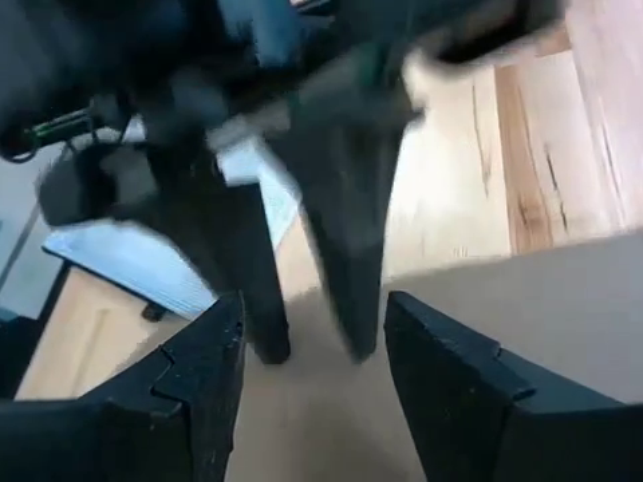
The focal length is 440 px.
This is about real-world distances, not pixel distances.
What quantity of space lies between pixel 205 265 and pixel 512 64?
11.00 inches

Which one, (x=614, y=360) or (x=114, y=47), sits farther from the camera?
(x=614, y=360)

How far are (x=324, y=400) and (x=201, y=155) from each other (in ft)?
0.541

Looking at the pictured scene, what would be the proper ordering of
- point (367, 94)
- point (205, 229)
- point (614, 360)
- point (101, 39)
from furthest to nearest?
point (614, 360) > point (205, 229) > point (367, 94) > point (101, 39)

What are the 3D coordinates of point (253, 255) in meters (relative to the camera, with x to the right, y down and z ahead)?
(-0.027, 0.005, 0.168)

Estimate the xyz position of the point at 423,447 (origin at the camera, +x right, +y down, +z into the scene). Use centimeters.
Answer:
(2.0, 4.0, 8.6)

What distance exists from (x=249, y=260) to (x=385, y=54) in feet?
0.297

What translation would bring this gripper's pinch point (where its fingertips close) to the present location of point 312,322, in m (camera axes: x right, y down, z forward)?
(-0.007, 0.034, 0.173)

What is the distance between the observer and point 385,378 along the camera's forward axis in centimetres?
24.6

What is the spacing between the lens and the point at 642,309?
216 millimetres

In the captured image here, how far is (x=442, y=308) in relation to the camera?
25.3cm

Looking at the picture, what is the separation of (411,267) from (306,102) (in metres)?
0.173

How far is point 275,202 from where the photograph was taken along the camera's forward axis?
350 millimetres

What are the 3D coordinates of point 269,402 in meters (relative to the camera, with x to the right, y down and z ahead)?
(-0.032, 0.099, 0.266)

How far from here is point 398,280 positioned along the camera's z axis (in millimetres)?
273

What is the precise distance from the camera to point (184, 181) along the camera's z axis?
154mm

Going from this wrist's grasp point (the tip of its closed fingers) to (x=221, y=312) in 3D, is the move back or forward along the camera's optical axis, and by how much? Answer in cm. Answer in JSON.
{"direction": "back", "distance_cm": 2.2}

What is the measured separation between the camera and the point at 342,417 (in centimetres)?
24.5

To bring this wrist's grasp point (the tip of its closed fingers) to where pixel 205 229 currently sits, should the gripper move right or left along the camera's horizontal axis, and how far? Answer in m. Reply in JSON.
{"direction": "left", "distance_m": 0.043}

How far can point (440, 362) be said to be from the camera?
0.079m

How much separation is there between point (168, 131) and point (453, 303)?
0.182 meters

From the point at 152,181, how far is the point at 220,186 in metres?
0.027

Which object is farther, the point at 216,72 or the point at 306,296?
the point at 306,296

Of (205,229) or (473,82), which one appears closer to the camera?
(205,229)

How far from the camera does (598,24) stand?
311mm

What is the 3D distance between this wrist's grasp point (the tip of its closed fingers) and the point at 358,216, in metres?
0.036

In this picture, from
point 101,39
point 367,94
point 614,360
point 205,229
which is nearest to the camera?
point 101,39
